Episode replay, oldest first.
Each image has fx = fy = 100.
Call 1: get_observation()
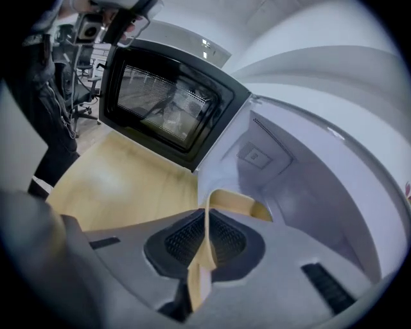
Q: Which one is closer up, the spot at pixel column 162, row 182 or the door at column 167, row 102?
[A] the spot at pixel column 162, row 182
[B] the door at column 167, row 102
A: B
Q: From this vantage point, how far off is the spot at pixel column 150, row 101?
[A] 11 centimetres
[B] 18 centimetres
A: B
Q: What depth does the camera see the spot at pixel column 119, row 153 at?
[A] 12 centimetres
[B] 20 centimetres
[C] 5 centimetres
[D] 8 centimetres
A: B
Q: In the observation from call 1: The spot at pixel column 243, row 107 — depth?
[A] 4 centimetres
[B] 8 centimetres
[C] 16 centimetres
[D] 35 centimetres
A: C
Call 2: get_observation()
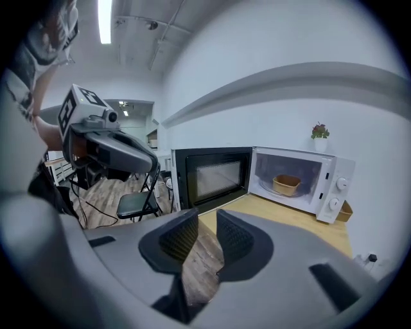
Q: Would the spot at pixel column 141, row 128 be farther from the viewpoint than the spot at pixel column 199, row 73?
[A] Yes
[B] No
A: A
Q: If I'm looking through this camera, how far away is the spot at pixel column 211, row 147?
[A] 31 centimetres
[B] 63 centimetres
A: A
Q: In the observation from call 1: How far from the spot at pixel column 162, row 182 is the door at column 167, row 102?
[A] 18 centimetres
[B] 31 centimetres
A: A
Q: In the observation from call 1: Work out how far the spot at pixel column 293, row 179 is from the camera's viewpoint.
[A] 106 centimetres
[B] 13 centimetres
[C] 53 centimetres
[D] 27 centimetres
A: D
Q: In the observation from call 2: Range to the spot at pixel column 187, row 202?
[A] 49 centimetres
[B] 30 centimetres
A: B
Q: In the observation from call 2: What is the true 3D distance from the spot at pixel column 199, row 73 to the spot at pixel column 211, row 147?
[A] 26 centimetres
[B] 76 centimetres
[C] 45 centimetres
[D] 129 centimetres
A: D
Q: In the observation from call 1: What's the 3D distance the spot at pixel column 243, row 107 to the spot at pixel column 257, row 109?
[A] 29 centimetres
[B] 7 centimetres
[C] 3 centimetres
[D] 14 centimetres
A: C
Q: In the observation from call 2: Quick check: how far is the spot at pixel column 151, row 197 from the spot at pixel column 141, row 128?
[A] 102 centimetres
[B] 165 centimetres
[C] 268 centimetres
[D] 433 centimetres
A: D
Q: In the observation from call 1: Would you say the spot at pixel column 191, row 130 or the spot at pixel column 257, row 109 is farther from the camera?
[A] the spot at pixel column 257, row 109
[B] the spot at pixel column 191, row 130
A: B
